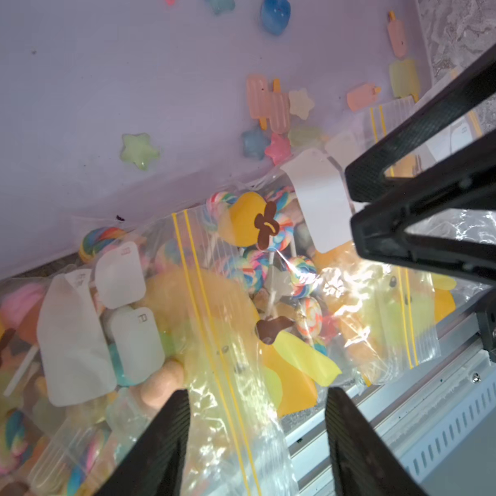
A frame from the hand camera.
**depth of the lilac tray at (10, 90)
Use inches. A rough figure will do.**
Estimated at 6 inches.

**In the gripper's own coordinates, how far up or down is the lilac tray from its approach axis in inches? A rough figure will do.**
Approximately 4 inches up.

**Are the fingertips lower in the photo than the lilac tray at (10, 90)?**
Yes.

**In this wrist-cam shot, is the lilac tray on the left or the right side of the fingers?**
That's left.

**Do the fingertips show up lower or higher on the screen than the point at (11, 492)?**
The fingertips are higher in the shot.

